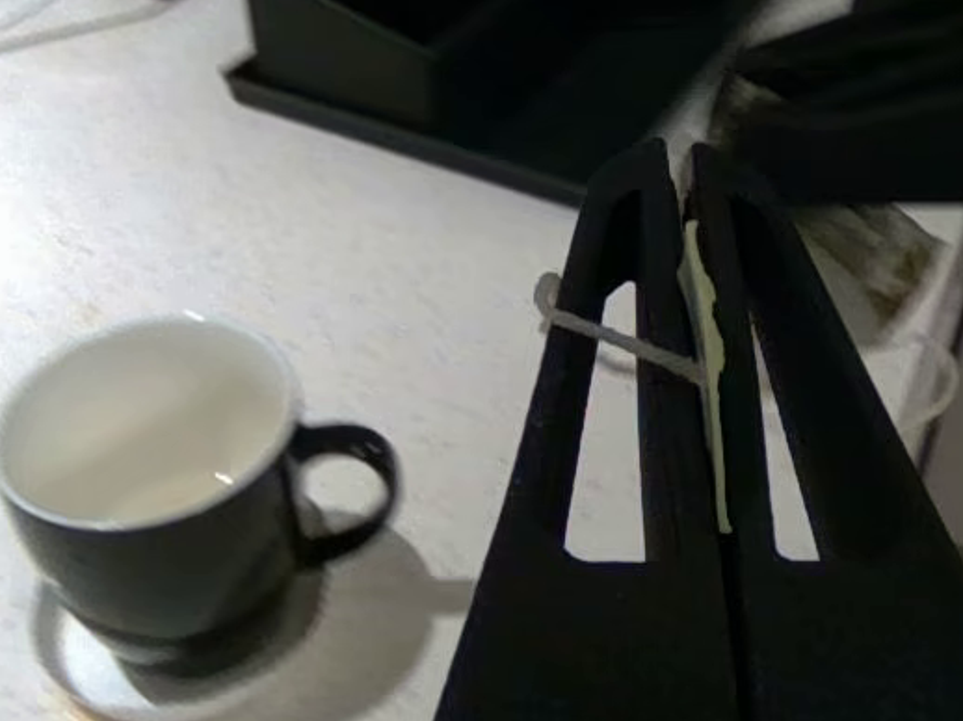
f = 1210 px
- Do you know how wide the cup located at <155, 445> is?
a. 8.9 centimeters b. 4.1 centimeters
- a
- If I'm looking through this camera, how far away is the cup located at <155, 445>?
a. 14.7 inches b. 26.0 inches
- a
